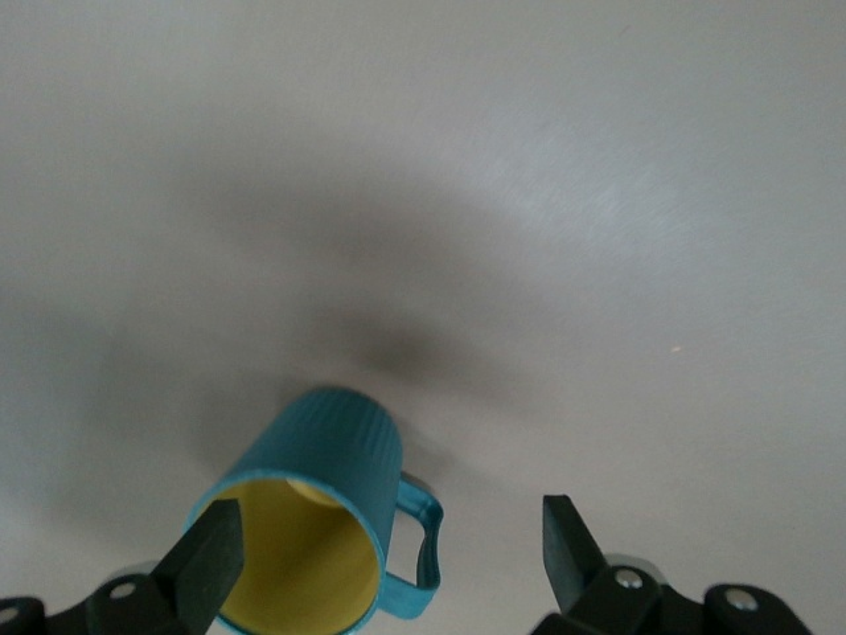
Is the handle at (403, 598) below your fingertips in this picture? yes
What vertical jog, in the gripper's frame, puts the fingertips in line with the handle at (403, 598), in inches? down by 2.9 inches
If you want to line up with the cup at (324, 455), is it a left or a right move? left
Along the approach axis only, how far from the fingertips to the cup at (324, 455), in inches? 1.8 inches
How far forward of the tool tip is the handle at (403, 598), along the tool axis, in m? 0.056 meters
